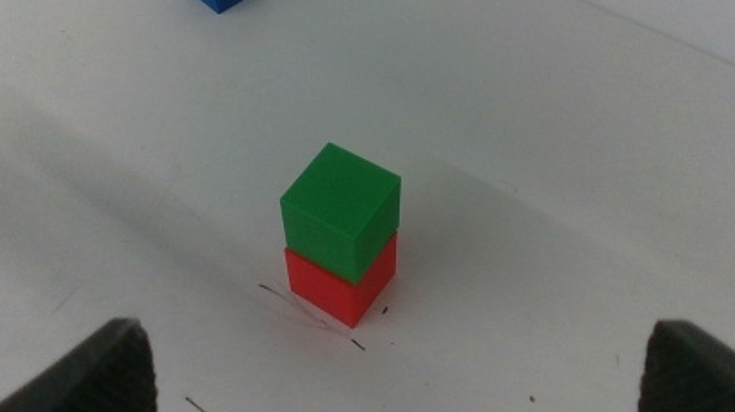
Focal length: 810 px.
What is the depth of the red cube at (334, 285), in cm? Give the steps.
Physical size ≈ 6.5 cm
Endpoints: (290, 292), (391, 278)
Size in pixels = √((391 - 290)² + (292 - 278)²) = 102 px
Distance from the camera = focal length · physical size / size in pixels = 810 · 6.5 / 102 = 51.6 cm
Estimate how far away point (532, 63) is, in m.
0.64
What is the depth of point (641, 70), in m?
0.64
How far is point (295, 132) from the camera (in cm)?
59.7
